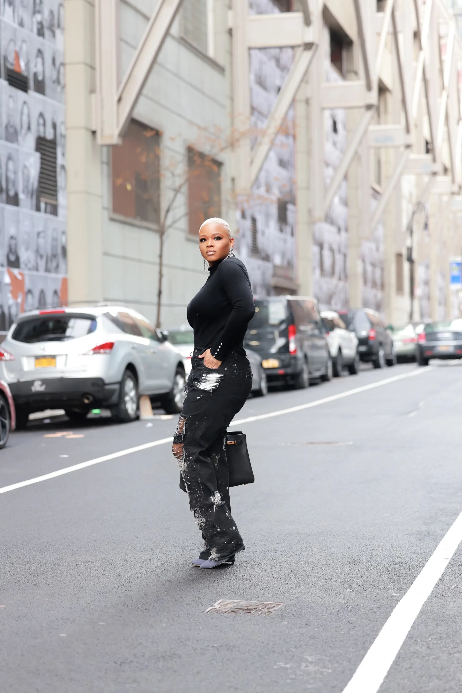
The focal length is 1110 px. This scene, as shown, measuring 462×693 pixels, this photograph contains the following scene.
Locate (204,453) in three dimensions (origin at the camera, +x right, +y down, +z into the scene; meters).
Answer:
(-0.15, 0.58, 6.04)

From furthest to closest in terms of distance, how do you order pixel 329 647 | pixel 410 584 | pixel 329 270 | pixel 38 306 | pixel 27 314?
pixel 329 270 > pixel 38 306 > pixel 27 314 > pixel 410 584 > pixel 329 647

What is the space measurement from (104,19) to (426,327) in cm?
1428

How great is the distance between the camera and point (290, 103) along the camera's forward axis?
1379 inches

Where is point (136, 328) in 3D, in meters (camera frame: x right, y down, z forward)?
(-1.40, -0.27, 16.33)

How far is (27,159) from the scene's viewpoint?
22.3m

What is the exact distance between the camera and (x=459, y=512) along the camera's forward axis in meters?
7.78

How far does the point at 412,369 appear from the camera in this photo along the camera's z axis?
1281 inches

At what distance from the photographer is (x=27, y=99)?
22359 mm

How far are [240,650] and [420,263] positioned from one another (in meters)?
71.6

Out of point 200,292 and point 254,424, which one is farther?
point 254,424

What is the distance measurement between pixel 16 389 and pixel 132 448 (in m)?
3.19

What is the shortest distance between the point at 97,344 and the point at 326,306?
115 ft

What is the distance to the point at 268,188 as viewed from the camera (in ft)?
132

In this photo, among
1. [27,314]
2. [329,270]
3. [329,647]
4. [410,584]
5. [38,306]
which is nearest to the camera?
[329,647]

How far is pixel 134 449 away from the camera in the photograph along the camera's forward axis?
1203cm

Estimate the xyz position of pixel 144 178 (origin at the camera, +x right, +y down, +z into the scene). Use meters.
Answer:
(-2.20, -4.29, 28.30)

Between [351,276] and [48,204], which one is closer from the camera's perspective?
[48,204]

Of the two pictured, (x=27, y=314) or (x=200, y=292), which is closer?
(x=200, y=292)

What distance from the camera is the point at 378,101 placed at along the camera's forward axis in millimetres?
47719

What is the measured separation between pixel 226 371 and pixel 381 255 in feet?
191

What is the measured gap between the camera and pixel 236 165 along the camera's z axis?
3428 centimetres

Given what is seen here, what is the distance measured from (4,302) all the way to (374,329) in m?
14.6
